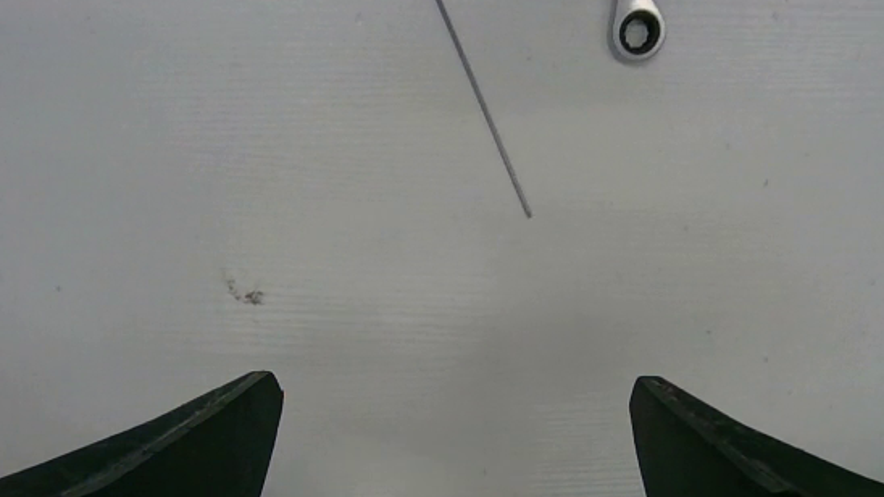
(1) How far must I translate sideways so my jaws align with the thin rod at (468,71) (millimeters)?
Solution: 1 to the right
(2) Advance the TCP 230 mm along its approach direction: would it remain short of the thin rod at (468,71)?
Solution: no
